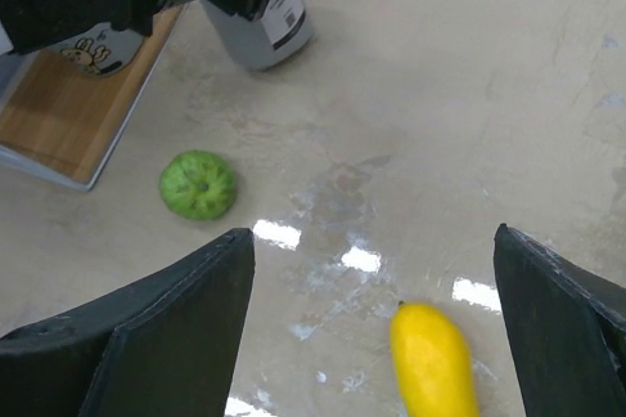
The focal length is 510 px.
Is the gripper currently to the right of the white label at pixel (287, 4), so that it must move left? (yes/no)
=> Yes
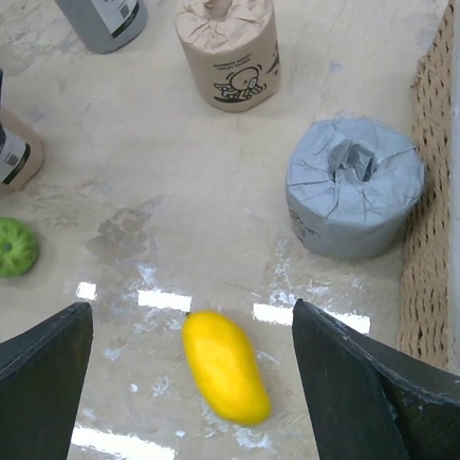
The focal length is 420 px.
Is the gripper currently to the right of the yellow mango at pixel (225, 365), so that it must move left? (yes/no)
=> No
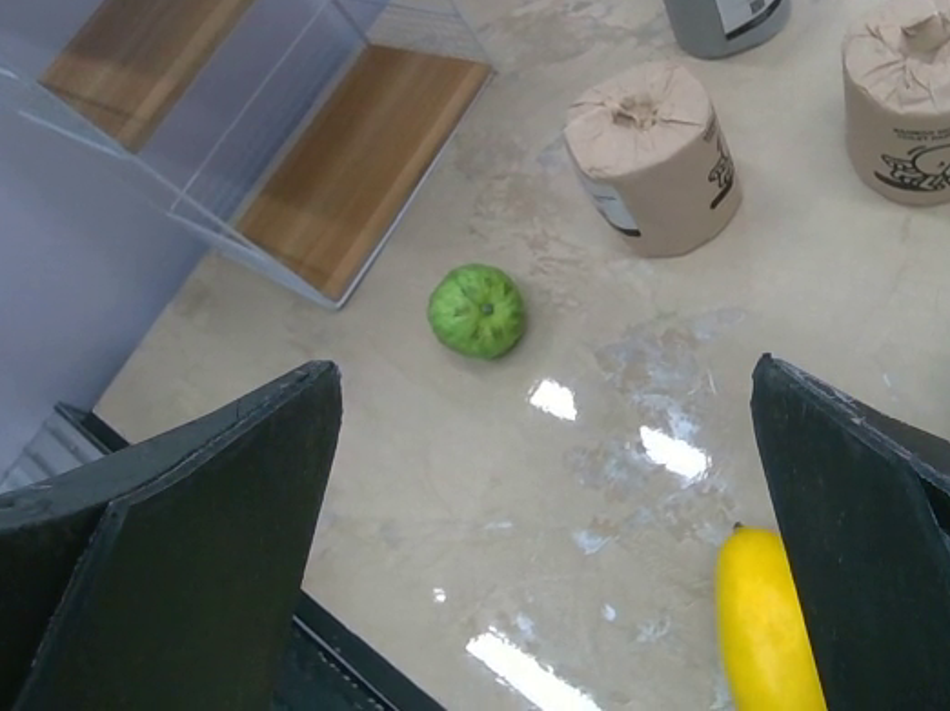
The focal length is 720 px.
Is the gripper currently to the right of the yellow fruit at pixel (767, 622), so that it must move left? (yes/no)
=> No
